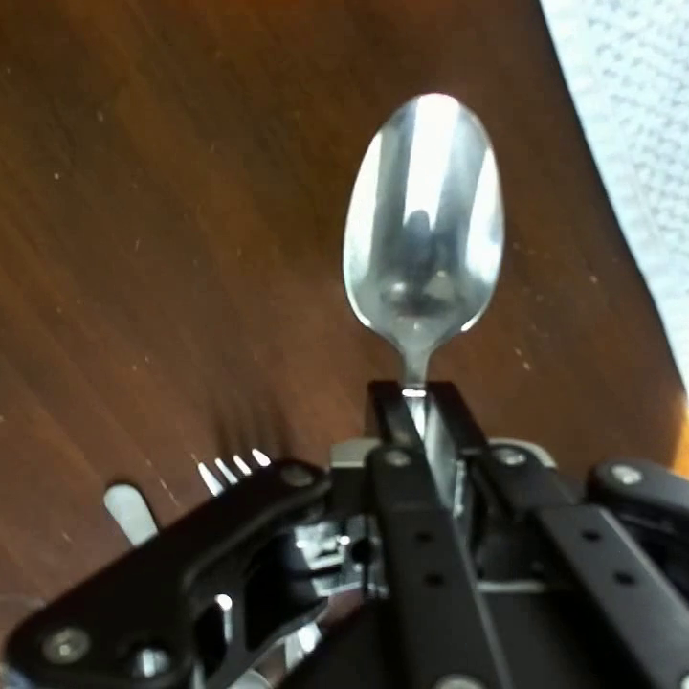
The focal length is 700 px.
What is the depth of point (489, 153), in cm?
15.2
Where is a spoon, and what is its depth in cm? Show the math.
Position in the image: (423, 219)
Endpoints: (344, 248), (498, 278)
Span in the image = √((498 − 344)² + (278 − 248)²) = 157 px
True span ≈ 3.6 cm
Distance = focal length × true span / span in the image = 700 × 3.6 / 157 = 16.1 cm
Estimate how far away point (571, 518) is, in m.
0.102
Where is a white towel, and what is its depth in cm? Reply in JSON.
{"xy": [684, 144], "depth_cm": 19.2}
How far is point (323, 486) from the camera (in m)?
0.119
